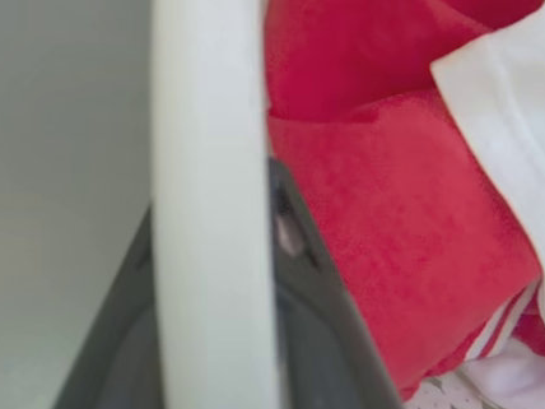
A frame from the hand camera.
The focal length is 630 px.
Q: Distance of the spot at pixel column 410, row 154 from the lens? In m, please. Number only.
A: 0.170
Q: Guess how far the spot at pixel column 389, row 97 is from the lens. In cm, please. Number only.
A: 17.4
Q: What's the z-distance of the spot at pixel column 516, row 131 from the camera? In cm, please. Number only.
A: 17.3
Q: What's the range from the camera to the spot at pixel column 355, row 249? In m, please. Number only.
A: 0.171
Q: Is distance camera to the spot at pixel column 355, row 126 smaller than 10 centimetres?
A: No.
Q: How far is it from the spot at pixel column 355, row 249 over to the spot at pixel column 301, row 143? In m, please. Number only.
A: 0.032
